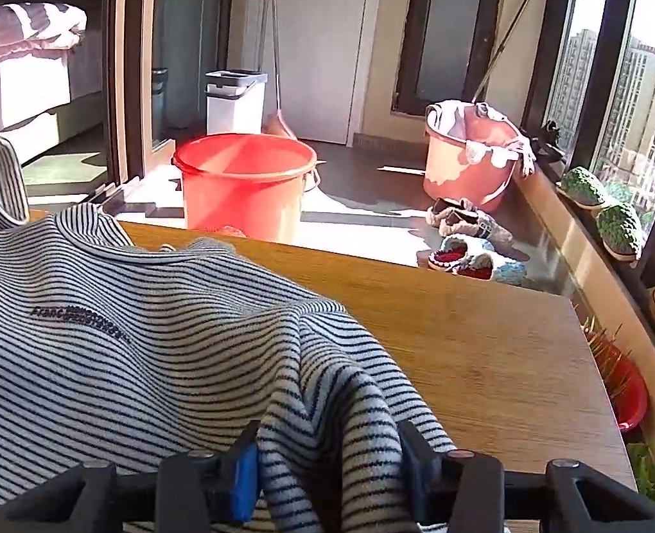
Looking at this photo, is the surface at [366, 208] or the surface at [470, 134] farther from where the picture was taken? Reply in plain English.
Looks like the surface at [470, 134].
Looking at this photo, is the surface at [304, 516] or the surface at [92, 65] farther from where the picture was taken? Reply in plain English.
Looks like the surface at [92, 65].
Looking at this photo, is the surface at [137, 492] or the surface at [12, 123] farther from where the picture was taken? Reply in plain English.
Looks like the surface at [12, 123].
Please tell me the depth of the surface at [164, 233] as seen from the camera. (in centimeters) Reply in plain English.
It's roughly 33 cm from the lens.
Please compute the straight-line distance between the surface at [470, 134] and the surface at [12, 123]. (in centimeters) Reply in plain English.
The distance is about 188 cm.
